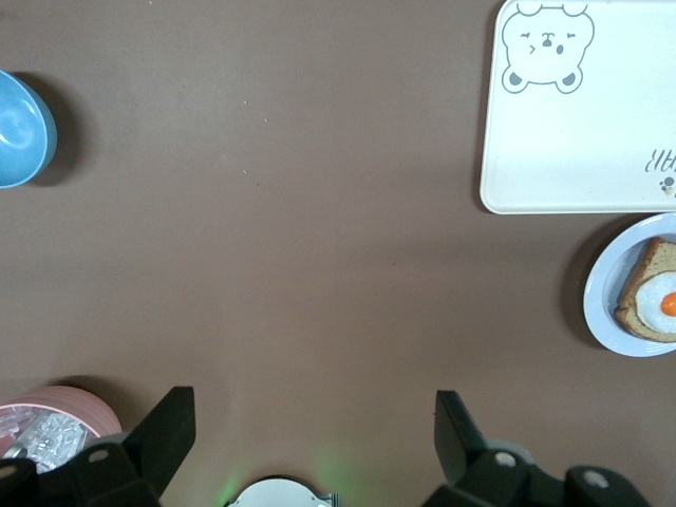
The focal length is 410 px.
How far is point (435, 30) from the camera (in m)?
0.492
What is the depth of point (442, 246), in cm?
57.4
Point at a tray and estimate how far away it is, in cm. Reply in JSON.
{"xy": [581, 121], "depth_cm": 52.9}
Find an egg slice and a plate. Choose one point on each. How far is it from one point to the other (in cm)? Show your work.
Egg slice: at (656, 296), depth ≈ 56.8 cm
Plate: at (614, 266), depth ≈ 57.7 cm
Difference across the image ≈ 6.8 cm
Depth difference = 57.7 - 56.8 = 0.9 cm
Straight-line distance = sqrt(difference across the image^2 + depth difference^2) = sqrt(6.8^2 + 0.9^2) = 6.9 cm
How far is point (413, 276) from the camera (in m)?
0.585
